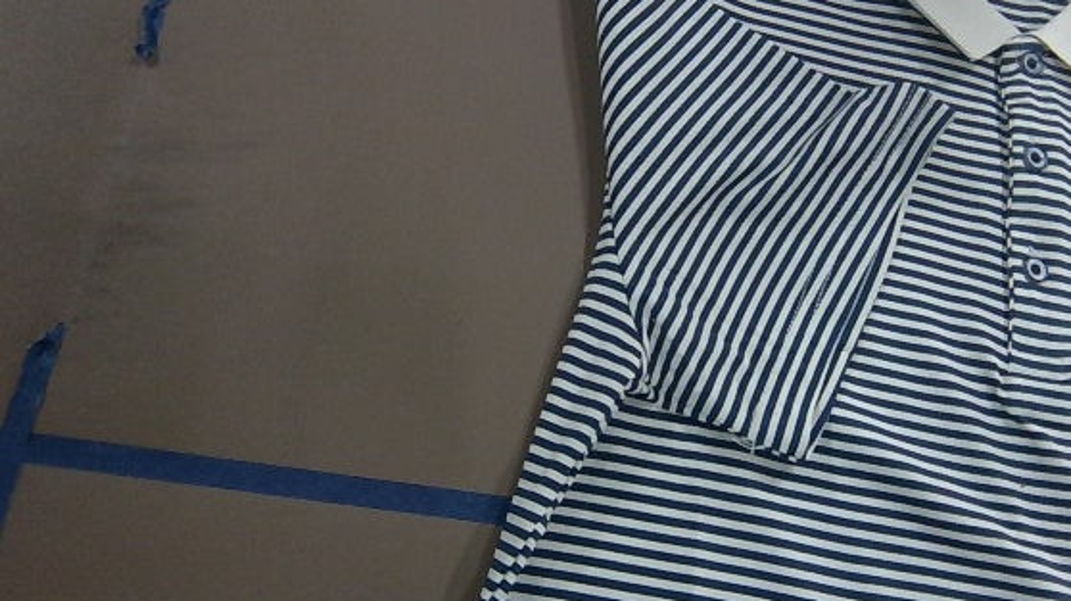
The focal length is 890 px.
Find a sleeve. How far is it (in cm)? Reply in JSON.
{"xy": [761, 177], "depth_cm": 36.3}
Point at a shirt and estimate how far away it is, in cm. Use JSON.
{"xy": [868, 509], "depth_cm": 32.7}
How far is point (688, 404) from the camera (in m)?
0.328
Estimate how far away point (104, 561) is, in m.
0.288
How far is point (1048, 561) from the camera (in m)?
0.336
